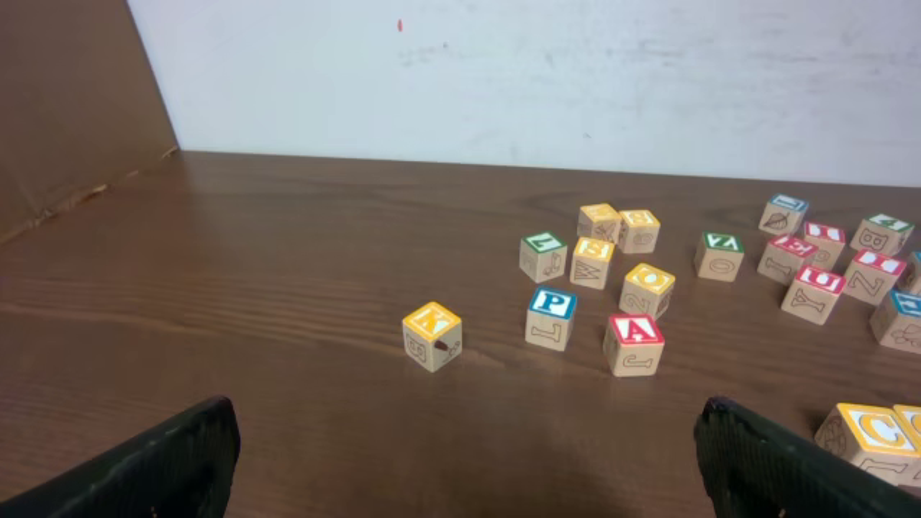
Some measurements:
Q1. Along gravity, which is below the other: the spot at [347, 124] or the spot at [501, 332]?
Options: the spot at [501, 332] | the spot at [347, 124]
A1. the spot at [501, 332]

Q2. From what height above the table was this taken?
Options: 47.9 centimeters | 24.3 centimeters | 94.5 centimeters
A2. 24.3 centimeters

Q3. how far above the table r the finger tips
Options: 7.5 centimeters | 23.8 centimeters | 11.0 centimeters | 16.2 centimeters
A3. 16.2 centimeters

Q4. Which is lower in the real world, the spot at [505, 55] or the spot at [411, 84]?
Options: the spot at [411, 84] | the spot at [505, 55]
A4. the spot at [411, 84]

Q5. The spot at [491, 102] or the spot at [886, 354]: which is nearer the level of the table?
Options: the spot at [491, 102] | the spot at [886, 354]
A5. the spot at [886, 354]

